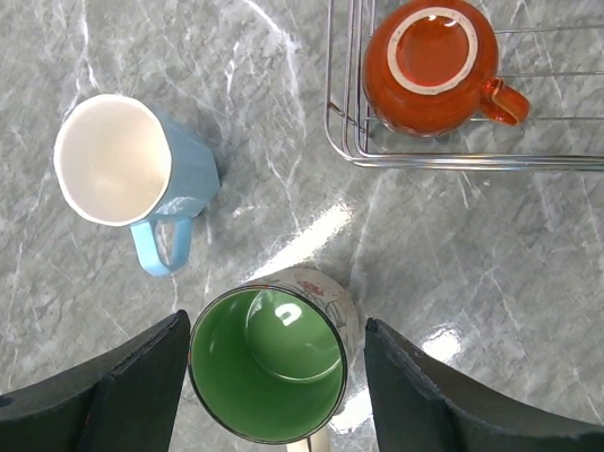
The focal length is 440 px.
If the light blue mug located at (132, 168) is going to bump into the orange-red mug located at (432, 55) by moving sideways, it has to move which way in the picture, right or left? -> Right.
In the camera view, does sliding the orange-red mug located at (432, 55) toward the light blue mug located at (132, 168) mean moving it left or right? -> Left.
